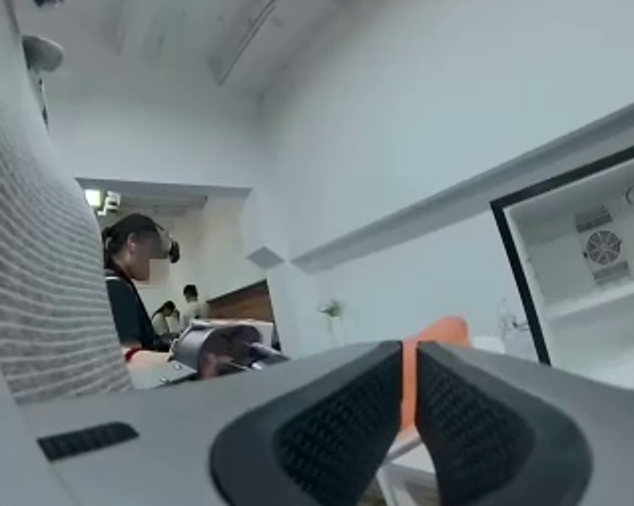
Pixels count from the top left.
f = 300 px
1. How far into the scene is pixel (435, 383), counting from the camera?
Approximately 94 millimeters.
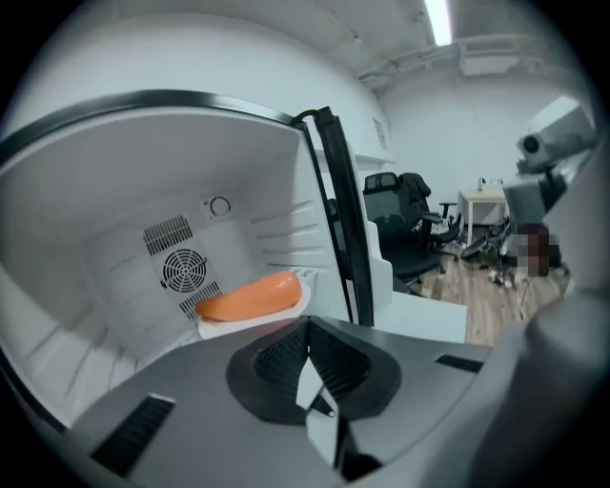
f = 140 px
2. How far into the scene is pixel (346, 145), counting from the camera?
Approximately 192 millimeters.
